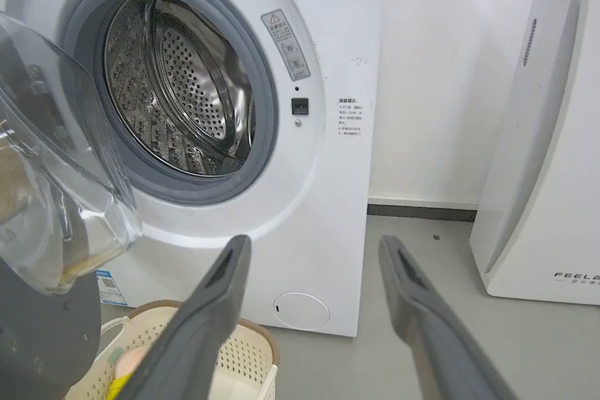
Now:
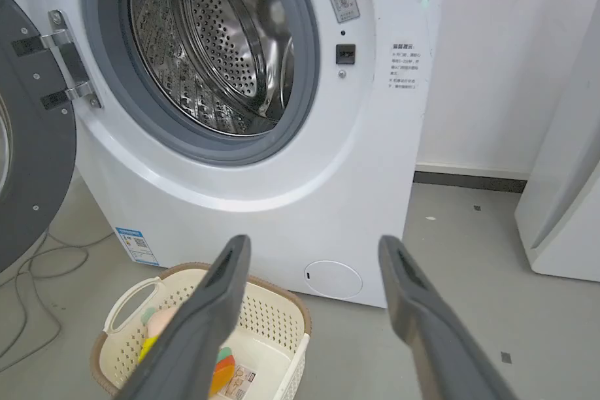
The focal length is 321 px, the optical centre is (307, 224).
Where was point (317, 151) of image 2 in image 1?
[280, 189]
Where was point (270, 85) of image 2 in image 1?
[239, 128]
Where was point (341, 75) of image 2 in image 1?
[297, 123]
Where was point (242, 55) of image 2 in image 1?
[211, 102]
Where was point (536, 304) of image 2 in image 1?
[494, 325]
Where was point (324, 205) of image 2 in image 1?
[289, 239]
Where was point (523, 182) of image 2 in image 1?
[473, 212]
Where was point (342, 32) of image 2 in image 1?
[296, 88]
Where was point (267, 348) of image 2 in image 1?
[238, 384]
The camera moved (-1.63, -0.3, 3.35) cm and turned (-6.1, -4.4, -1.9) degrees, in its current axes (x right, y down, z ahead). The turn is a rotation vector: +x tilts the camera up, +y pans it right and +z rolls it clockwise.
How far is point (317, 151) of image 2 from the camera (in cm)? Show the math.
Same point in image 1: (280, 189)
Lens distortion: small
Corrected for the turn = (280, 189) rotated by (6.1, 4.4, 1.9) degrees = (306, 154)
Parallax in x = 306 - 317 = -11 px
Pixels from centre = 306 - 307 = -1 px
Depth = (focal length * move right - pixels from centre * move ahead) / parallax = (321 * (-1.63) - (-1) * 3.35) / (-11) = (-523.23 - (-3.35)) / (-11) = -519.88 / (-11) = 47.3 cm
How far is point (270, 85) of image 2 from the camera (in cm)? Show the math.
Same point in image 1: (239, 128)
Lens distortion: small
Corrected for the turn = (239, 128) rotated by (6.1, 4.4, 1.9) degrees = (266, 89)
Parallax in x = 266 - 270 = -4 px, too small to triangulate
Depth ~ 80.2 cm
